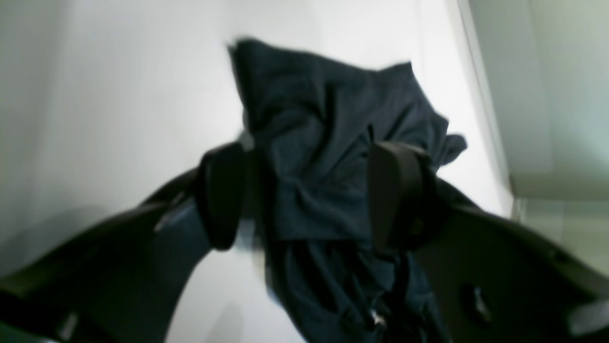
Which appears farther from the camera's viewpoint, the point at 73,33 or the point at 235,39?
the point at 235,39

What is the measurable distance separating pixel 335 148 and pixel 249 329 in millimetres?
165

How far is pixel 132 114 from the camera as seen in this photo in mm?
153

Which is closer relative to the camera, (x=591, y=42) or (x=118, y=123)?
(x=118, y=123)

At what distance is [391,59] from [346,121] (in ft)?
0.505

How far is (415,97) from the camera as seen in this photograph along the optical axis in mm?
366

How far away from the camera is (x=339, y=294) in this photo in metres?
0.247

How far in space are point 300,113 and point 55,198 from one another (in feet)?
0.551

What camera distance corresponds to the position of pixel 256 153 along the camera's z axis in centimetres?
20.1

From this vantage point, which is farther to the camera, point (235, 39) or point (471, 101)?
point (471, 101)

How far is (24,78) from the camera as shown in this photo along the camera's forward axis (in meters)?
0.124

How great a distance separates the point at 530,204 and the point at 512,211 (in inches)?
6.50

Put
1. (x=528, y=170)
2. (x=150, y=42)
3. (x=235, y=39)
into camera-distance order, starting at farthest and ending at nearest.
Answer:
(x=528, y=170) → (x=235, y=39) → (x=150, y=42)

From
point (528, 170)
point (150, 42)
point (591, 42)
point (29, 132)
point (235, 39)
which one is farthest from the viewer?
point (528, 170)

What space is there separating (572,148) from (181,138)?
88.0 centimetres

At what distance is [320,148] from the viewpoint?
238 millimetres

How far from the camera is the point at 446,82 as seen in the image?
471 millimetres

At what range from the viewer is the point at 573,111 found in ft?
1.916

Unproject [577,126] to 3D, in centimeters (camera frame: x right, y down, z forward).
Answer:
(63.3, -11.3, 60.0)

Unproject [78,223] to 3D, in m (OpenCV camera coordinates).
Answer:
(-0.122, 0.026, 0.134)

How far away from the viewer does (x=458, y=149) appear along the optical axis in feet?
1.501

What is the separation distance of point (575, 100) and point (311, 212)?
2.351 feet

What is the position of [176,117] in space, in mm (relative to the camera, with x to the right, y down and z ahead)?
(-87, -37, 169)
